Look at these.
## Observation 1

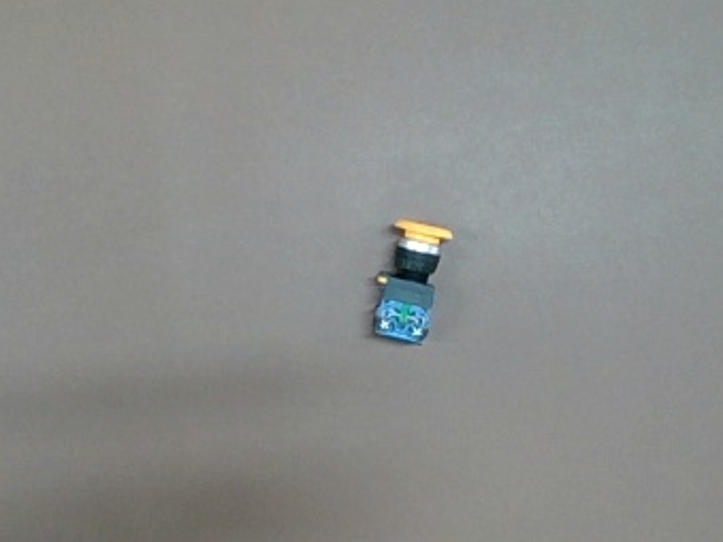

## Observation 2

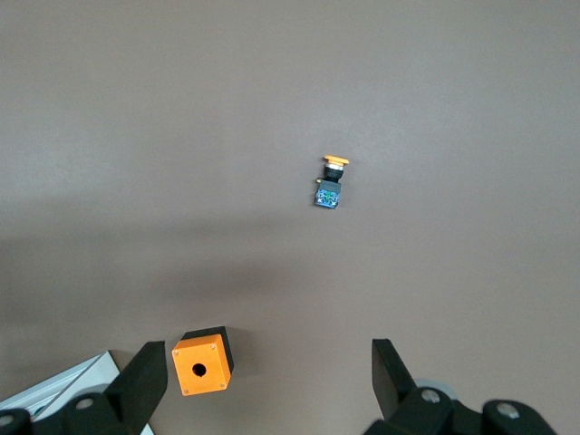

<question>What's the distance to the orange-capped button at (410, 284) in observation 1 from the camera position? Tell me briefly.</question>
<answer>About 539 millimetres from the camera.</answer>
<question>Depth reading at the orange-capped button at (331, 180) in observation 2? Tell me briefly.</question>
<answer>Maybe 532 millimetres.</answer>
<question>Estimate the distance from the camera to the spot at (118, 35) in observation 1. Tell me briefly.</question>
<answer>Close to 565 millimetres.</answer>
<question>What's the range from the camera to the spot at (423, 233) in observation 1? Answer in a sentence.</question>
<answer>The camera is 541 millimetres from the spot at (423, 233) in observation 1.</answer>
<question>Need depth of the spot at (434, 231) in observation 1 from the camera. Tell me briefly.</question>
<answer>539 millimetres.</answer>
